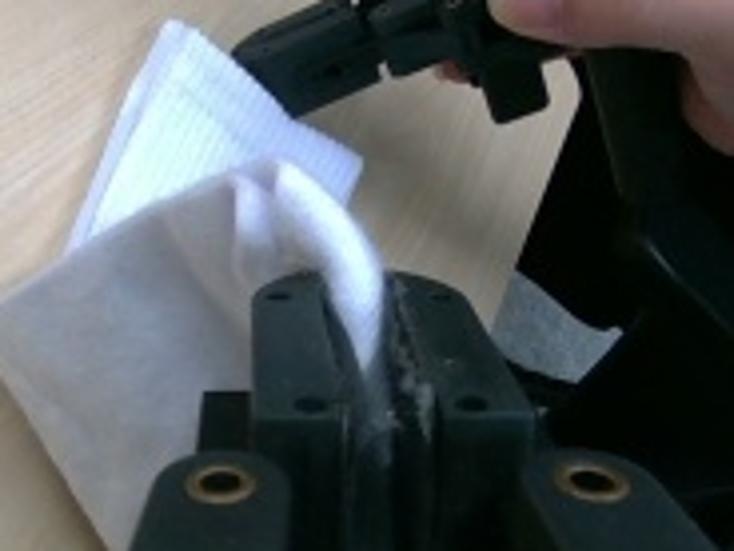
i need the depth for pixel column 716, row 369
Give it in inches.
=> 15.2 in
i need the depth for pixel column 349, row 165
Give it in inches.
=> 11.7 in
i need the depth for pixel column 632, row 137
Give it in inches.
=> 11.0 in
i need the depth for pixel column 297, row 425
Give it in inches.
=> 3.0 in
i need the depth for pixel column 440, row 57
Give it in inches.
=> 9.6 in
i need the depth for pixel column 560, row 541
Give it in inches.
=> 2.5 in
